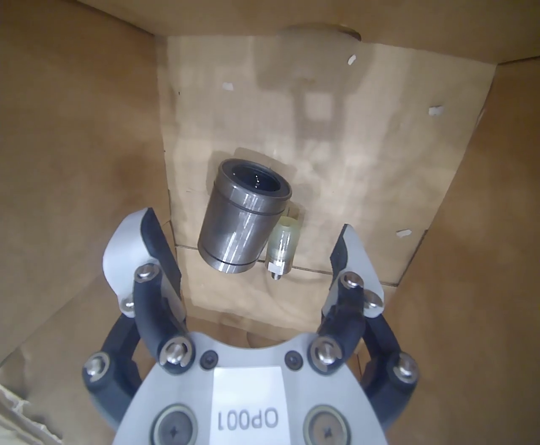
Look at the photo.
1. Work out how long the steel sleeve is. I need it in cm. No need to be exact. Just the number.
8
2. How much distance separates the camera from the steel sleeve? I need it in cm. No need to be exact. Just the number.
12
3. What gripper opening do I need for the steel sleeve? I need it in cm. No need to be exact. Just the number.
5
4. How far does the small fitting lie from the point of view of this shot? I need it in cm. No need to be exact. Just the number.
17
